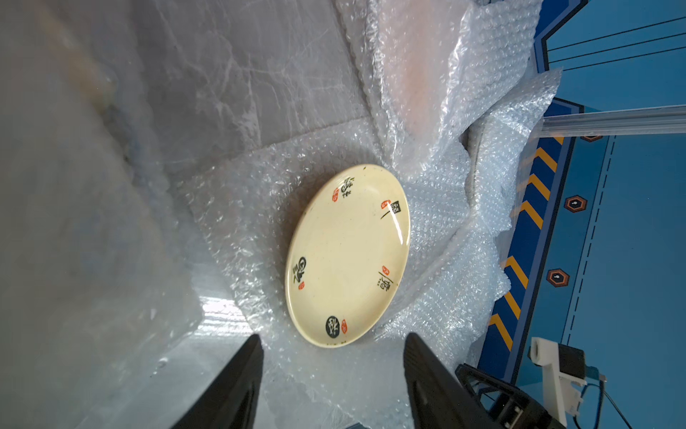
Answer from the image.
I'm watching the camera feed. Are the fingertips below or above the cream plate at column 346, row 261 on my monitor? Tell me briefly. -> The fingertips appear below the cream plate at column 346, row 261 in the camera image.
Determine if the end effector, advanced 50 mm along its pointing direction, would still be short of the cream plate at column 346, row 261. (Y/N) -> Y
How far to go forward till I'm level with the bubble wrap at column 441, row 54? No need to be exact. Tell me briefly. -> 127 mm.
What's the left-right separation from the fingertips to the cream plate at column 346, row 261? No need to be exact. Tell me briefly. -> About 11 mm to the right, I think.
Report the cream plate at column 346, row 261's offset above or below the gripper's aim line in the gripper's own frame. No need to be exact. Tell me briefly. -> It's 56 mm down.
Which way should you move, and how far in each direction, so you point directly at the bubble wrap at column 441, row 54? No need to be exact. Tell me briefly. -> Jog 72 mm to the right and 103 mm up.
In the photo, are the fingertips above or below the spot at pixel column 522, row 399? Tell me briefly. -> In the photo, the fingertips are above the spot at pixel column 522, row 399.
